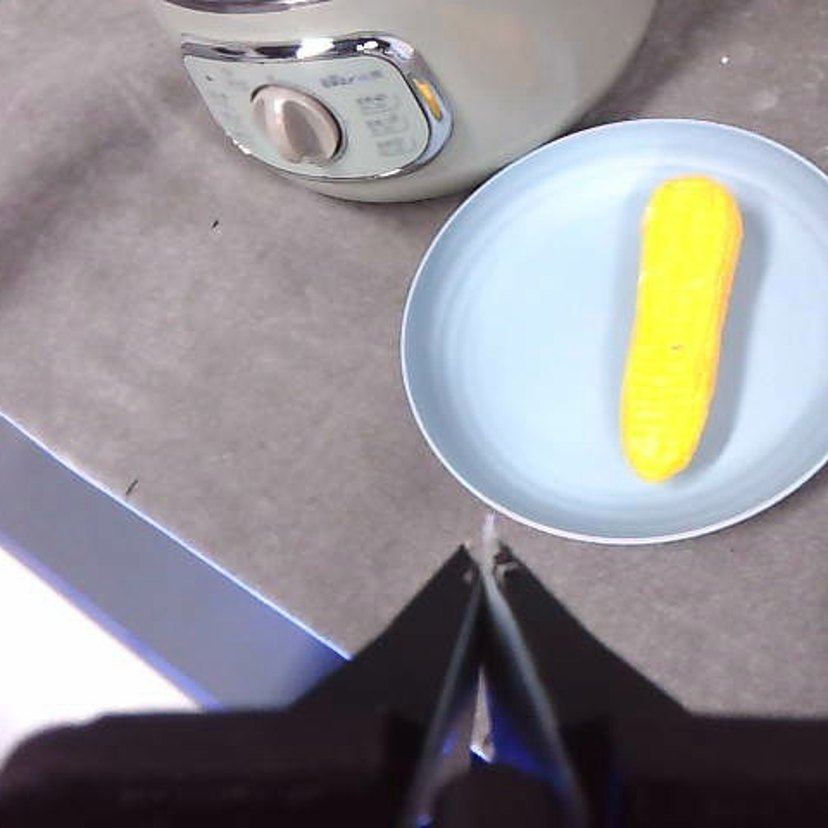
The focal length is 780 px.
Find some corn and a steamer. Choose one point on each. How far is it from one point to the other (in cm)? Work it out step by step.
Corn: pixel (678, 326), depth ≈ 30.1 cm
Steamer: pixel (489, 71), depth ≈ 32.7 cm
Offset in the image plane ≈ 13.2 cm
Depth offset = 32.7 - 30.1 = 2.6 cm
Total distance = √(offset in the image plane² + depth offset²) = √(13.2² + 2.6²) = 13.5 cm
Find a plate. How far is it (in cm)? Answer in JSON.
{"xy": [489, 330], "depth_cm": 36.3}
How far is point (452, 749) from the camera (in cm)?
10.0
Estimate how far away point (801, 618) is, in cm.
28.4
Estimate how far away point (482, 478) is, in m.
0.323
